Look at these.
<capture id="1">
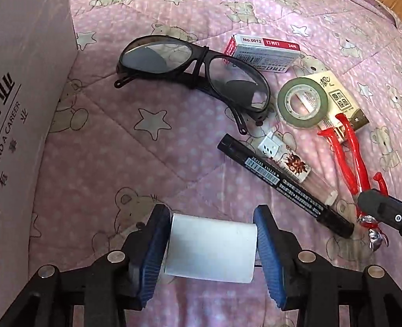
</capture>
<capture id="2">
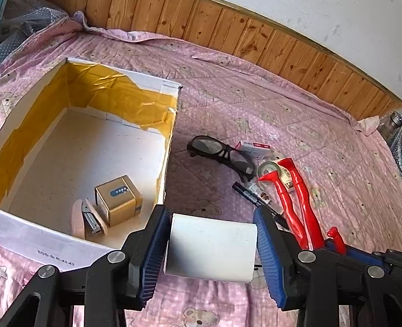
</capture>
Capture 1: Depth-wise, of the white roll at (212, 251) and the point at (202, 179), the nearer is the white roll at (212, 251).
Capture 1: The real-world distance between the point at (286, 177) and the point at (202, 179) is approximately 0.06 m.
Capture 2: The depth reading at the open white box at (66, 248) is 0.19 m.
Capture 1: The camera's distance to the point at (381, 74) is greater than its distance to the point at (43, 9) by 0.19 m.
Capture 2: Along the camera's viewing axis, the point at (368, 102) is 0.84 m out.
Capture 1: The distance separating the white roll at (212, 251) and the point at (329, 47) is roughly 0.33 m.
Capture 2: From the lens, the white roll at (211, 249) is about 0.11 m away.
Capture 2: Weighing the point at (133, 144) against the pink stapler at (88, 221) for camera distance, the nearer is the pink stapler at (88, 221).
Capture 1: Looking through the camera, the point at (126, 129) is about 0.18 m away.
